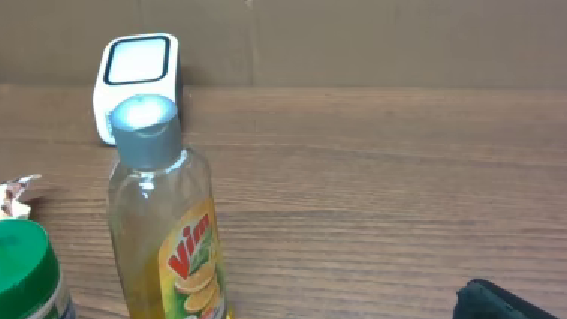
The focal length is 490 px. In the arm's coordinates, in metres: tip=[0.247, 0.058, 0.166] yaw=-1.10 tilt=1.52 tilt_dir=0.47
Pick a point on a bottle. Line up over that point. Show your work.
Bottle: pixel (163, 231)
Where the gripper would land: below the image
Offset right in the image: about -0.035 m
Offset up in the image: about 0.109 m
Image right, in the arm's axes = (cos(yaw), sin(yaw)) = (cos(-1.10), sin(-1.10)) = (0.454, -0.891)
Image up, in the arm's axes = (-sin(yaw), cos(yaw)) = (0.891, 0.454)
Move = offset right * image right + offset up * image up = -0.035 * (0.454, -0.891) + 0.109 * (0.891, 0.454) = (0.081, 0.081) m
New position = tip + move = (0.247, 0.058) + (0.081, 0.081) = (0.328, 0.139) m
Distance to move = sqrt(0.081^2 + 0.081^2) = 0.115 m
Lined up before moving (within 0.02 m)? 0.115 >= 0.02, so no
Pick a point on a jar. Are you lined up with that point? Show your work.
Jar: pixel (0, 258)
Where the gripper would land: below the image
Offset right in the image: about -0.131 m
Offset up in the image: about 0.128 m
Image right, in the arm's axes = (cos(yaw), sin(yaw)) = (cos(-1.10), sin(-1.10)) = (0.454, -0.891)
Image up, in the arm's axes = (-sin(yaw), cos(yaw)) = (0.891, 0.454)
Move = offset right * image right + offset up * image up = -0.131 * (0.454, -0.891) + 0.128 * (0.891, 0.454) = (0.055, 0.175) m
New position = tip + move = (0.247, 0.058) + (0.055, 0.175) = (0.302, 0.233) m
Distance to move = sqrt(0.055^2 + 0.175^2) = 0.183 m
Lined up (within 0.02 m)? 0.183 >= 0.02, so no
